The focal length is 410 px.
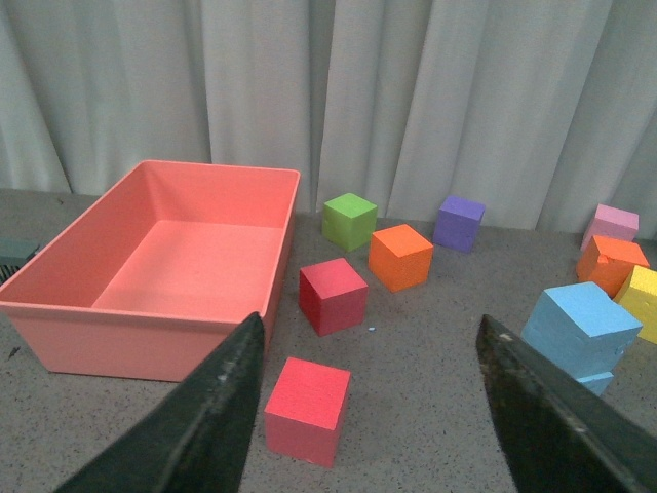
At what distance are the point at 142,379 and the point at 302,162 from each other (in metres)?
0.41

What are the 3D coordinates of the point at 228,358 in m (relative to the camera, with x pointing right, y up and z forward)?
(-0.019, -0.021, 0.080)

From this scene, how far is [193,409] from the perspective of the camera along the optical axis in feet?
0.22

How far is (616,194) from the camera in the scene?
684 millimetres

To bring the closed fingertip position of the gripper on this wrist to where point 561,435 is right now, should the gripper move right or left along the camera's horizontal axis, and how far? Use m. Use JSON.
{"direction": "right", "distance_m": 0.029}

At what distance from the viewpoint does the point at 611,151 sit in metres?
0.63

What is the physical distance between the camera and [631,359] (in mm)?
471

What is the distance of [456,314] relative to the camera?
518mm

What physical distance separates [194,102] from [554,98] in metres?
0.54

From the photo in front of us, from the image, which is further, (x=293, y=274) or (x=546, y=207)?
(x=546, y=207)

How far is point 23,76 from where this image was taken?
623 millimetres

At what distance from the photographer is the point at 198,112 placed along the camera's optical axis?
65.7cm

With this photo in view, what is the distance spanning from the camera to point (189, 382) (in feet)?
0.24

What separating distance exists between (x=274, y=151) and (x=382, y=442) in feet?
1.54

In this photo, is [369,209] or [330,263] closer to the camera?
[330,263]

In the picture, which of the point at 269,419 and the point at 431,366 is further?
the point at 431,366

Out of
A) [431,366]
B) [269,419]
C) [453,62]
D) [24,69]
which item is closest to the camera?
[269,419]

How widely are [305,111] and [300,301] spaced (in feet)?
1.00

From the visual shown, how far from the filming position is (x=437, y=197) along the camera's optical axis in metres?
0.69

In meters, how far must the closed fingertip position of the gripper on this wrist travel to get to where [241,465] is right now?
0.04

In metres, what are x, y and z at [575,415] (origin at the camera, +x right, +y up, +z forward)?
(0.041, -0.027, 0.067)

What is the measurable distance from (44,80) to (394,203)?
0.60 metres

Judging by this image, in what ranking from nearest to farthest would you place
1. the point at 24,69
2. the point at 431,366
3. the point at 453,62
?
1. the point at 431,366
2. the point at 453,62
3. the point at 24,69

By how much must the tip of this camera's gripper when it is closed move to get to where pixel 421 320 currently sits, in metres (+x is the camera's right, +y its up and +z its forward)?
(0.105, -0.066, 0.403)

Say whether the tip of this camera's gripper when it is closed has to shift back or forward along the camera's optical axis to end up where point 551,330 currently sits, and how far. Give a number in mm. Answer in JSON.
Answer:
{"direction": "forward", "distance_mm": 269}

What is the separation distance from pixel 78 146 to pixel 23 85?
4.40 inches

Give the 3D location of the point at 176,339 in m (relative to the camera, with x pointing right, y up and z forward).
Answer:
(-0.134, -0.077, 0.361)
